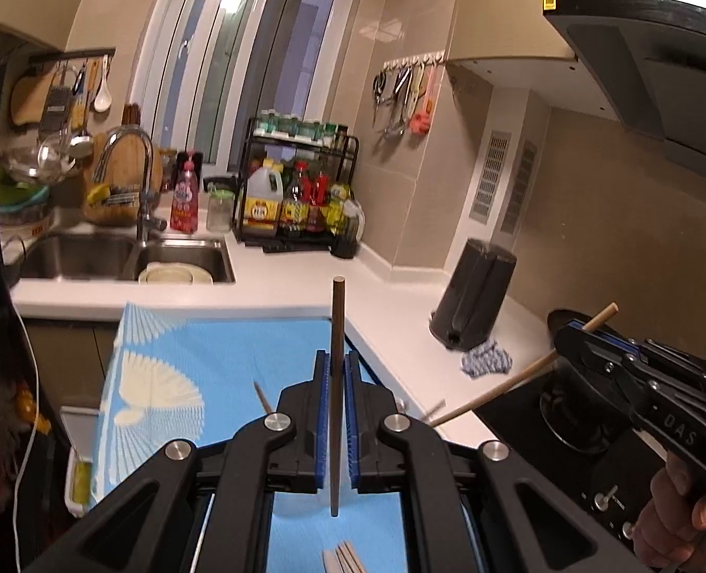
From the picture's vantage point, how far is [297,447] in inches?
2.82

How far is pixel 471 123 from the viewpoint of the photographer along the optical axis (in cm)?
84.3

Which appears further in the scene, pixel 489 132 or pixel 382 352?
pixel 489 132

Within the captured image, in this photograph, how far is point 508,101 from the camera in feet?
2.557

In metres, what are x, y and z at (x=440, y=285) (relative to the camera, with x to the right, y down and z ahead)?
(0.300, -0.003, 1.069)

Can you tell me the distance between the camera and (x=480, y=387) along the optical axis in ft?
1.968

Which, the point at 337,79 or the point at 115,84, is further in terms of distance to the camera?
the point at 337,79

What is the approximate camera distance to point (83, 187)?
76.3 cm

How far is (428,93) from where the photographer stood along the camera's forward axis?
77.7 centimetres

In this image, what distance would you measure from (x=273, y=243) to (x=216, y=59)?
76.9 centimetres

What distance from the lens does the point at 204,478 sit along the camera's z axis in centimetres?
6.2

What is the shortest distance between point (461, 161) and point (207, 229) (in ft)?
2.925

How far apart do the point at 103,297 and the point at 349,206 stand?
0.784 metres

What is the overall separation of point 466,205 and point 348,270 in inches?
17.31

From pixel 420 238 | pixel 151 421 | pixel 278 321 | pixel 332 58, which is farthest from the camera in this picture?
pixel 332 58

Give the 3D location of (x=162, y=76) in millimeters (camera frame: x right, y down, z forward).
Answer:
(-708, -795, 851)

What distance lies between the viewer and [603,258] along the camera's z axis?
0.698 metres
